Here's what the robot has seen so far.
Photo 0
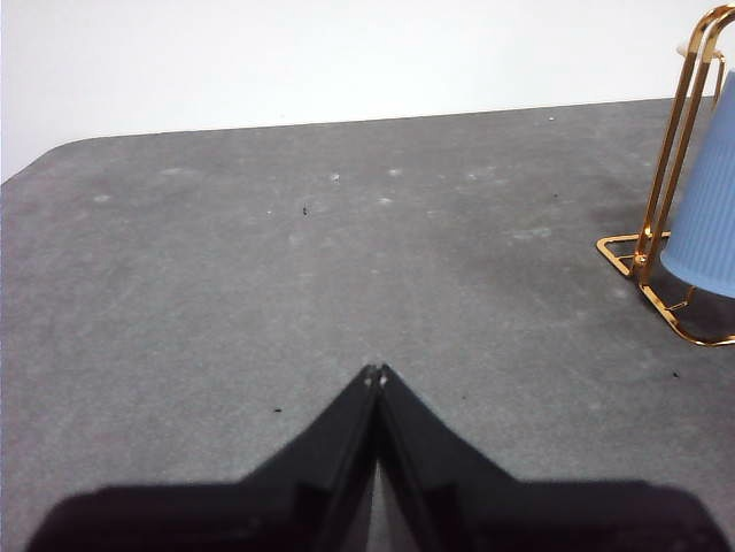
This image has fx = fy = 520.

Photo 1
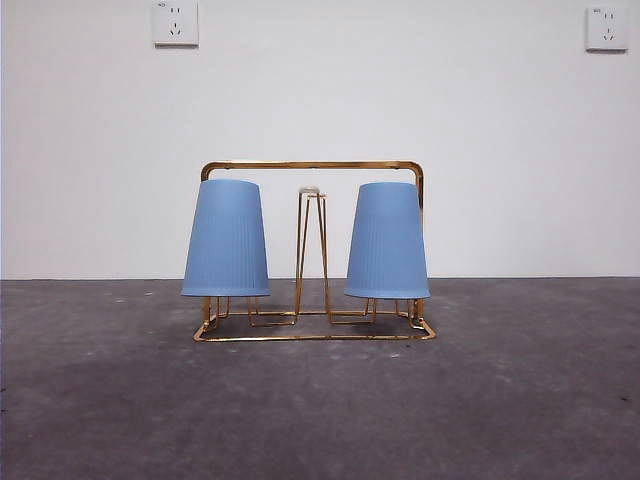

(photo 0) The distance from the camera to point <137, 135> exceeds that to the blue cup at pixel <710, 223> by 442 mm.
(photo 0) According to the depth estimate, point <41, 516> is 240 mm from the camera.
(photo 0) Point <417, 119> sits 709 mm from the camera.
